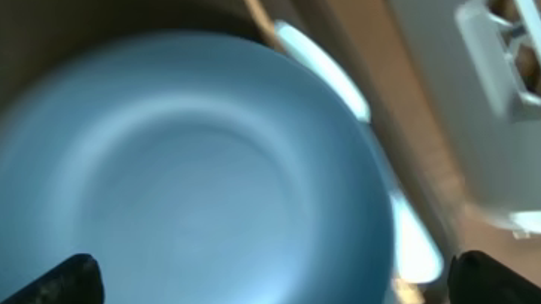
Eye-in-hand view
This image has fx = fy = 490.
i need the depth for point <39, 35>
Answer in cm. 26.1
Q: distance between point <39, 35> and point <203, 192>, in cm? 12.5
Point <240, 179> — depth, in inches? 10.9
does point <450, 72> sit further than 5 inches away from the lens Yes
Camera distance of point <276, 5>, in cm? 27.8
